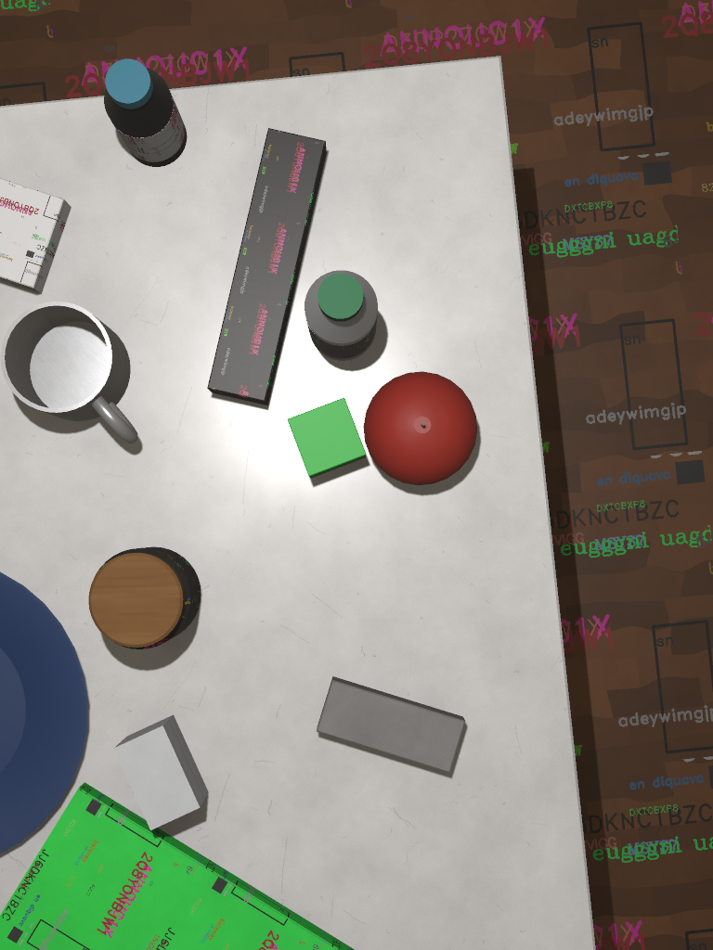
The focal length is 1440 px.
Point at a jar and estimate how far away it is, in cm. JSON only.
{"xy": [144, 596], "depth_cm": 98.5}
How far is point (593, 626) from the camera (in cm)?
175.7
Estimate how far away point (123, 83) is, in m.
0.957
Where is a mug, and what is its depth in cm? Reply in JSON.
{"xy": [68, 365], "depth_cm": 108.3}
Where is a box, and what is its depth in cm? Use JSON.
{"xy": [267, 266], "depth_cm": 105.3}
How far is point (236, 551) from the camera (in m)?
1.082
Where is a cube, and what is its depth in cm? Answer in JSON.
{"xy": [327, 438], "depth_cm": 104.0}
